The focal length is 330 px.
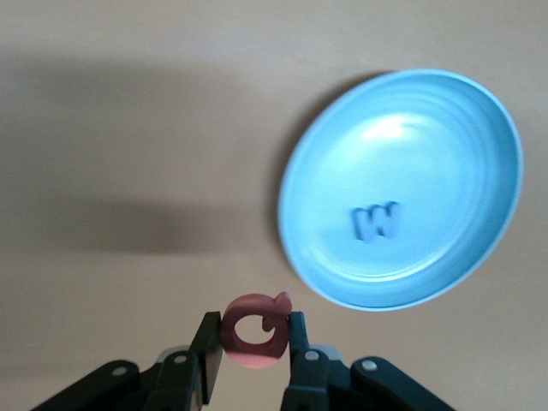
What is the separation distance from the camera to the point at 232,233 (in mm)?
269

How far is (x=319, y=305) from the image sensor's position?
0.309m

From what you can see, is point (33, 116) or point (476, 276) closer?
point (33, 116)

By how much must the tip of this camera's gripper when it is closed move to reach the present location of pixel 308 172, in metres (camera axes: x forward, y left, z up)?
(0.084, -0.035, 0.085)

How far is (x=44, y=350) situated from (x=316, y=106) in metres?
0.302

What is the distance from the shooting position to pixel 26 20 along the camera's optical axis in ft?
0.651

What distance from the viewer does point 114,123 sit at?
0.226 metres

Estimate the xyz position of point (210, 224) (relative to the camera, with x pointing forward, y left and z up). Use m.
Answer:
(0.263, 0.052, -0.014)

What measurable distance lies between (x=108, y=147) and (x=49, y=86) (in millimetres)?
50

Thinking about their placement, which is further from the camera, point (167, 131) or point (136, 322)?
point (136, 322)

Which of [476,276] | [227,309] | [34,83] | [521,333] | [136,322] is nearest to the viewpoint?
[227,309]

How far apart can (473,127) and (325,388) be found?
24.3 cm

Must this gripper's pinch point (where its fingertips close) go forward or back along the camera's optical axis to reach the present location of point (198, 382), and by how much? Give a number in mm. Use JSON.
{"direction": "back", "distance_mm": 52}

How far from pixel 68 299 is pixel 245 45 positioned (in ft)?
0.787

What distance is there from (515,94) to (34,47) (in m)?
0.350

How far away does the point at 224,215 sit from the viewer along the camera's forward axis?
262 mm

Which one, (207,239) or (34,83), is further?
(207,239)

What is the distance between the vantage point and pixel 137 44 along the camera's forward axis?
0.696 feet

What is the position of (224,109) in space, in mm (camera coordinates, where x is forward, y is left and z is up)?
(235, 36, 69)

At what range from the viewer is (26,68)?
8.14 inches

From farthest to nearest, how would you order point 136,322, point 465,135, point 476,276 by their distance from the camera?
point 476,276 > point 136,322 > point 465,135

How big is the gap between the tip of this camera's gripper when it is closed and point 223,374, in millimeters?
192

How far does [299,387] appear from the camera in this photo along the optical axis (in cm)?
9.3

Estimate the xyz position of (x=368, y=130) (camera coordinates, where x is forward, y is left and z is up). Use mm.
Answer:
(249, -70, 58)

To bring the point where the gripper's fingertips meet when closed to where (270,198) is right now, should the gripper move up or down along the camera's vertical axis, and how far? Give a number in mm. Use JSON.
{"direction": "up", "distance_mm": 67}

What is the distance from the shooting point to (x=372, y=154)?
0.845 ft

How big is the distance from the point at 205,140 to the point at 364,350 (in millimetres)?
262
